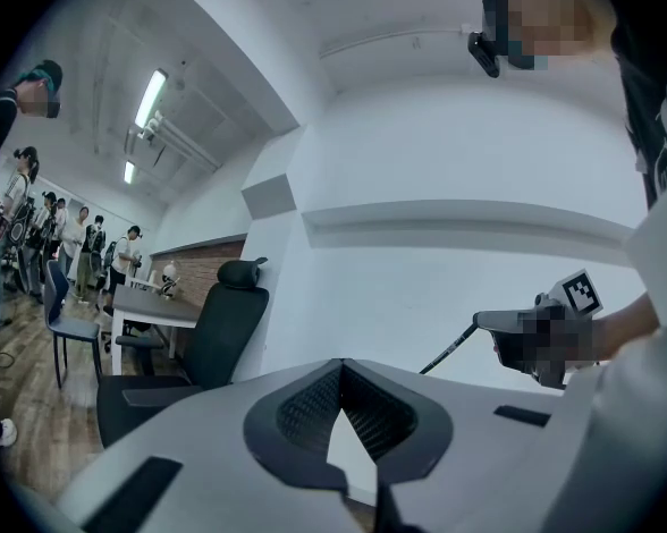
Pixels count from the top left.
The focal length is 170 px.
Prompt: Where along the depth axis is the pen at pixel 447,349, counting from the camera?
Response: 22.3 cm

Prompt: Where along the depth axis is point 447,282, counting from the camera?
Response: 65.7 cm

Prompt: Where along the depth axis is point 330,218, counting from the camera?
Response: 95.5 cm

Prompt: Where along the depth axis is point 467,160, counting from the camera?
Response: 61.2 cm

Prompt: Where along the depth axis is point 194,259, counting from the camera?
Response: 191.1 cm

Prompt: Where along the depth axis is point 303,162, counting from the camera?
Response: 95.0 cm

